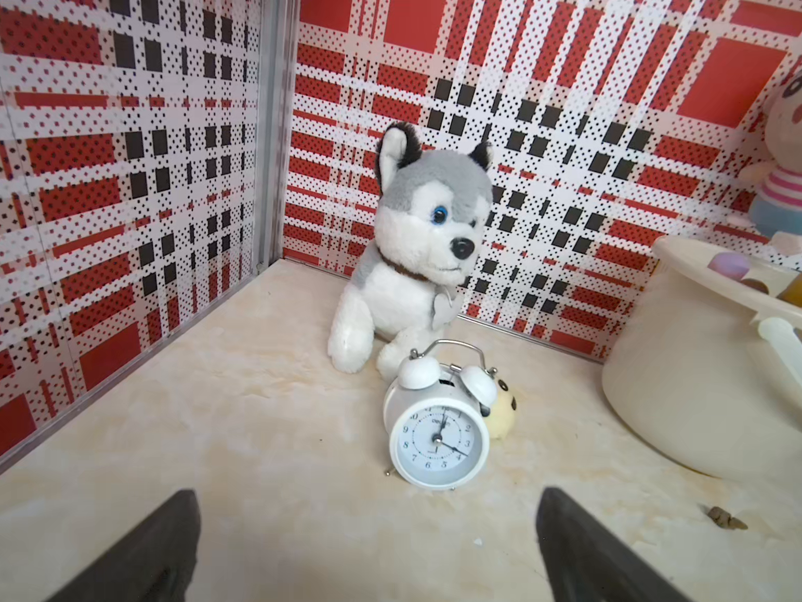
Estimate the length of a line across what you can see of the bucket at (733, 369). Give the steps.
Physical size: about 24.3 cm
Opposite edges: (708, 474), (775, 266)
Apparent size = sqrt((775 - 708)^2 + (474 - 266)^2) = 219 px
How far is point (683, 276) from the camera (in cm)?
33.9
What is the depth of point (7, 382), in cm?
26.8
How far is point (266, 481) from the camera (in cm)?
26.6
